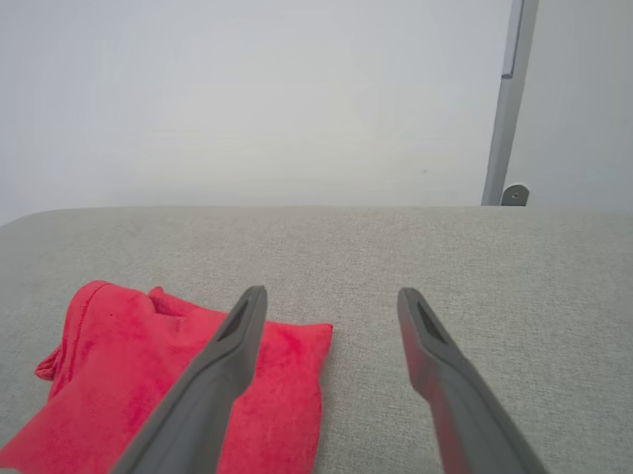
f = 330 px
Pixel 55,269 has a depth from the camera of 0.429 m.
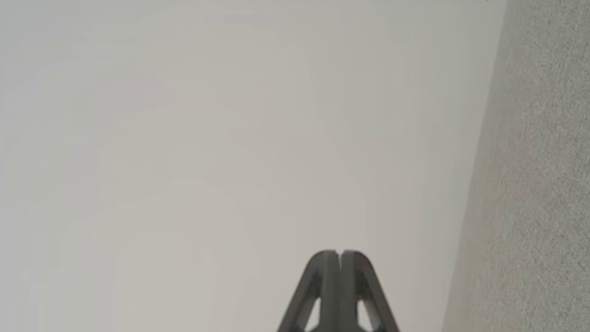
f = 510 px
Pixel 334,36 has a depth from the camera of 0.538 m.
